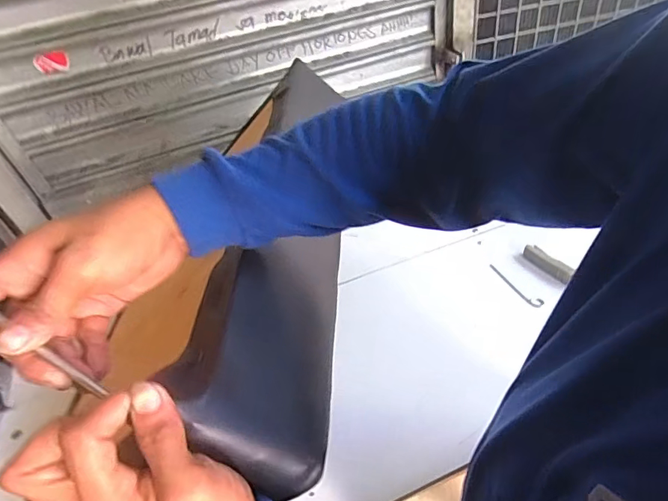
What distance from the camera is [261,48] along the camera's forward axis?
925 mm

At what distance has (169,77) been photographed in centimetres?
90.5

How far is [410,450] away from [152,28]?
0.82 metres

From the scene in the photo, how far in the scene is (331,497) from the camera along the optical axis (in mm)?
582

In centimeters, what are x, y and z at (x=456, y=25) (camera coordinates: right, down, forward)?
(27.9, -50.0, 102.0)

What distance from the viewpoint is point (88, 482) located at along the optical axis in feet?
0.78

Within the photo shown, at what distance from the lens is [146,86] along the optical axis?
0.90 metres

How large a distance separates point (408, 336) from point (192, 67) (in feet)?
2.12

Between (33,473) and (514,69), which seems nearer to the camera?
(33,473)

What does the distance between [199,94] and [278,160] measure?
0.68 meters

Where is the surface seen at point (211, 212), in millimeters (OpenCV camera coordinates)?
(-85, -26, 336)

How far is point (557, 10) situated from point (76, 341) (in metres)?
1.27

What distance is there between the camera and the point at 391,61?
103.6 centimetres

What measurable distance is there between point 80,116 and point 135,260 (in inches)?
28.27

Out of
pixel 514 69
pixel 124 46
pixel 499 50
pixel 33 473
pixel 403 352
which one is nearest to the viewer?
pixel 33 473

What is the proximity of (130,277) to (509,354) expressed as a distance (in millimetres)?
622

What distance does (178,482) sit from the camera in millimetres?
238

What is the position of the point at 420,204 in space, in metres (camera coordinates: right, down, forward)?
(0.075, -0.038, 0.379)

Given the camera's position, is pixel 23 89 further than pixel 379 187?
Yes

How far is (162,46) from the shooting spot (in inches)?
34.26

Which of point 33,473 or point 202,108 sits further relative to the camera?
point 202,108

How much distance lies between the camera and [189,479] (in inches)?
9.45

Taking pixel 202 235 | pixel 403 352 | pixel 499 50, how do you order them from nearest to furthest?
pixel 202 235 < pixel 403 352 < pixel 499 50
